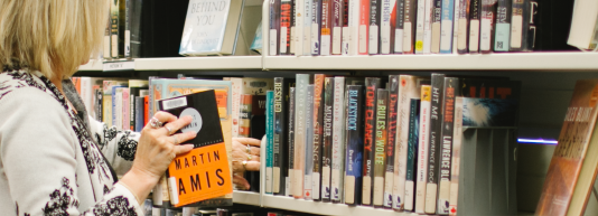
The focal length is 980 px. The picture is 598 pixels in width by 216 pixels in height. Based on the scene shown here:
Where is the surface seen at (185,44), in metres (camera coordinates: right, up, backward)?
(-0.31, 0.17, -2.66)

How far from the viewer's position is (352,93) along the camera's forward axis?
2.10 meters

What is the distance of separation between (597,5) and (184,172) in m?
0.90

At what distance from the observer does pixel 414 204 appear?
1.98 meters

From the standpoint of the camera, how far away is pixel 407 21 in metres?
2.00

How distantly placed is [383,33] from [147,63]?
0.89 metres

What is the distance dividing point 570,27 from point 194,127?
2.61 ft

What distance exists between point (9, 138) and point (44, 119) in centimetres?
7

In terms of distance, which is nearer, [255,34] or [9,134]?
[9,134]

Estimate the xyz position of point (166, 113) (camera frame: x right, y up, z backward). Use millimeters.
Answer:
(-276, -11, -2053)

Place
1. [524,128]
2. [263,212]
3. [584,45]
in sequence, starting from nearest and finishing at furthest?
[584,45] < [524,128] < [263,212]

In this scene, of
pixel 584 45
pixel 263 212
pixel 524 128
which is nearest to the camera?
pixel 584 45

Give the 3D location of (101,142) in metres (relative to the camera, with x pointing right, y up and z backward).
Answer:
(-0.46, -0.08, -2.32)

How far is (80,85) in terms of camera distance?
3041 millimetres

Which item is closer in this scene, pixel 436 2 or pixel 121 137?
pixel 436 2

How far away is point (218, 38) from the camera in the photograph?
2.55m

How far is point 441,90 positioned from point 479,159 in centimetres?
16

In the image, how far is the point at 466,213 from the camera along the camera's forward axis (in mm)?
1906

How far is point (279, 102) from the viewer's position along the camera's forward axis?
91.1 inches

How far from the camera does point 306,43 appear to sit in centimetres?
225

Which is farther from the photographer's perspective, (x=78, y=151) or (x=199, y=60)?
(x=199, y=60)

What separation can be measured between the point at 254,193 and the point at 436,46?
2.23 feet

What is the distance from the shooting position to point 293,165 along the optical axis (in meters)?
2.28
